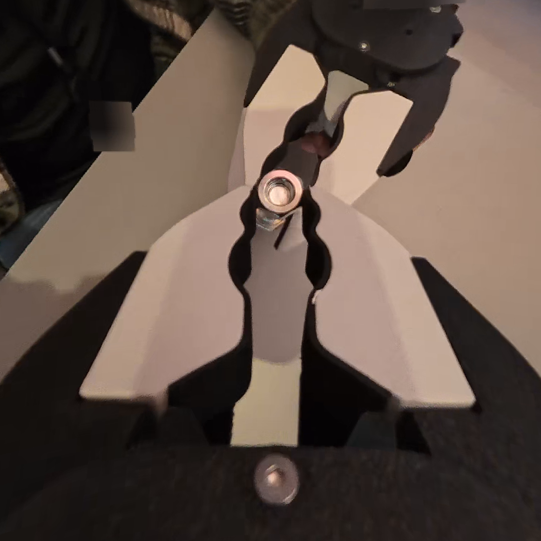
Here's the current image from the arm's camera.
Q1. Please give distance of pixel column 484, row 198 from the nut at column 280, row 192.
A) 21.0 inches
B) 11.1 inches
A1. B) 11.1 inches

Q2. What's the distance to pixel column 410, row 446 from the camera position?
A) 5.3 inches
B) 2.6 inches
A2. B) 2.6 inches

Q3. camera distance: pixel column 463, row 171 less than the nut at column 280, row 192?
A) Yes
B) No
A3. B) No

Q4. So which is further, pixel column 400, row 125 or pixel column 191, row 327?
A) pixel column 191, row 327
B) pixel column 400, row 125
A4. B) pixel column 400, row 125

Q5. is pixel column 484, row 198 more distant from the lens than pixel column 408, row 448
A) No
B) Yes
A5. B) Yes

